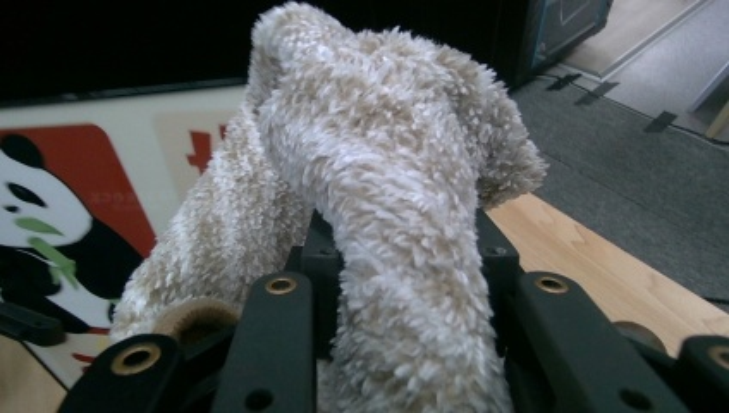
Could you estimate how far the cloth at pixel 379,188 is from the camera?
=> 7.6 centimeters.
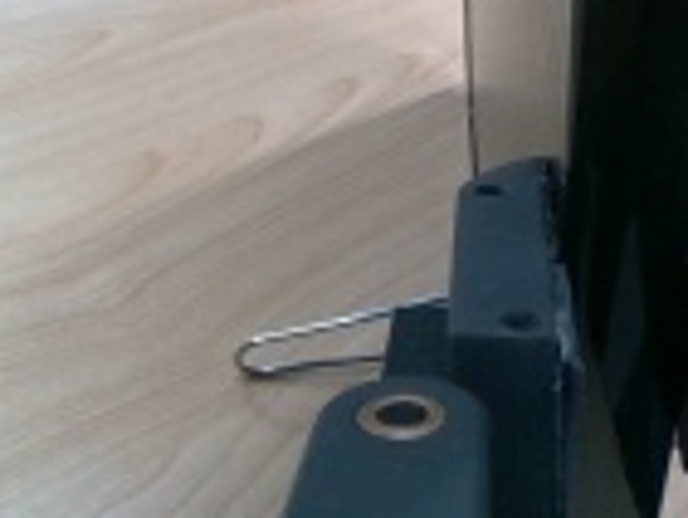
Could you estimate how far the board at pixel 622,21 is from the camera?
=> 7.8 centimeters.
